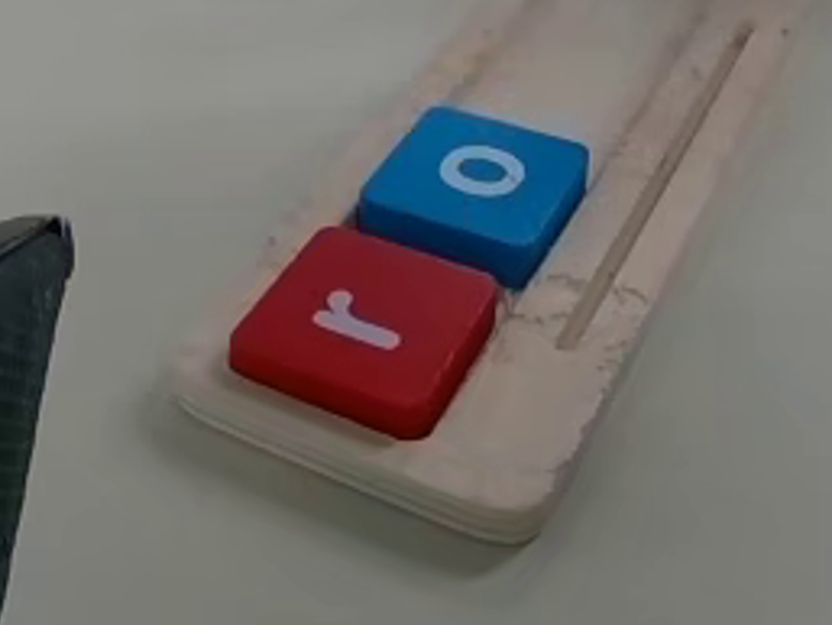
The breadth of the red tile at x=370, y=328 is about 0.034 meters.
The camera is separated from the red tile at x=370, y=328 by 0.196 meters.
